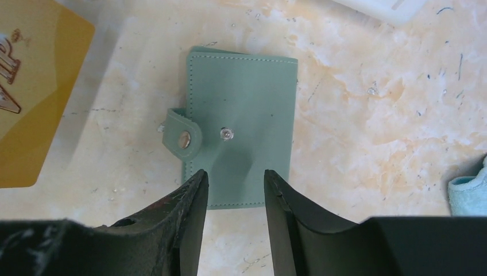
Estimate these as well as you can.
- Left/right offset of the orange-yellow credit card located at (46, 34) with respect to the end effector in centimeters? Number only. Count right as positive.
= -8.0
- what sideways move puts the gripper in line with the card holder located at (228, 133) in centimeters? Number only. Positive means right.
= -0.6
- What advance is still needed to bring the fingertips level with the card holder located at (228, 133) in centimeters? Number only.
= 2.9
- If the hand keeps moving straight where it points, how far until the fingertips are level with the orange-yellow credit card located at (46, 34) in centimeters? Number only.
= 2.1
